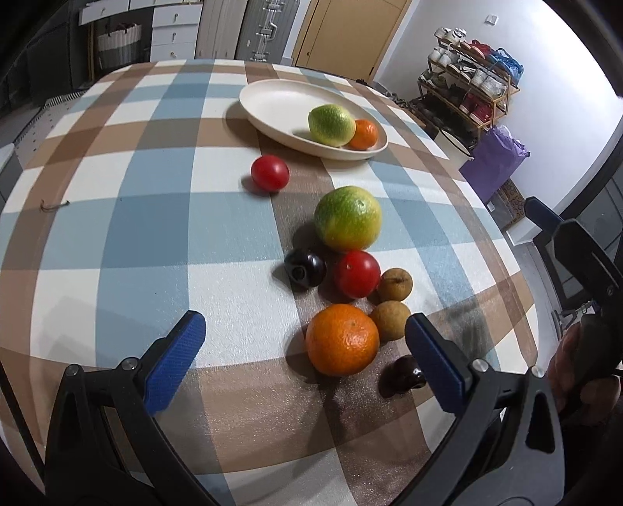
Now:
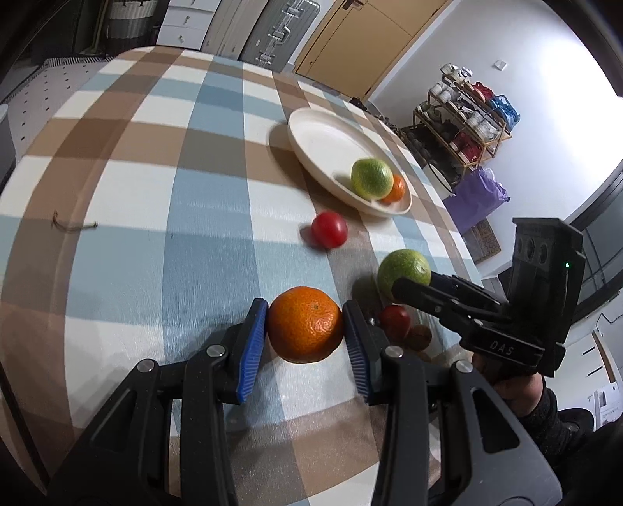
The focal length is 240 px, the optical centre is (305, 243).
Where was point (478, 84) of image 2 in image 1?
[474, 42]
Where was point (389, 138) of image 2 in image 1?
[378, 100]
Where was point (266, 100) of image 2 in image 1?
[232, 84]
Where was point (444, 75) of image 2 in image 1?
[439, 39]
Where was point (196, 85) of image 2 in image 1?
[165, 86]
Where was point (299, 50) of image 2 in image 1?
[293, 43]
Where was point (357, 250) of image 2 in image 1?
[311, 194]
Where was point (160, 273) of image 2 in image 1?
[107, 228]
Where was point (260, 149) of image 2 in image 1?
[215, 122]
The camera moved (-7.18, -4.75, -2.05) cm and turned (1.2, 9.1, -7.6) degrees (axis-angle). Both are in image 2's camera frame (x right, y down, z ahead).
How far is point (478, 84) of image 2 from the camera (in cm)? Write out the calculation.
In image 1: (474, 42)
Lens distortion: too large to triangulate
Depth ≈ 107.8 cm
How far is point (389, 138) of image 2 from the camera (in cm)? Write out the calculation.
In image 1: (378, 100)
Lens distortion: too large to triangulate
Depth ≈ 53.2 cm
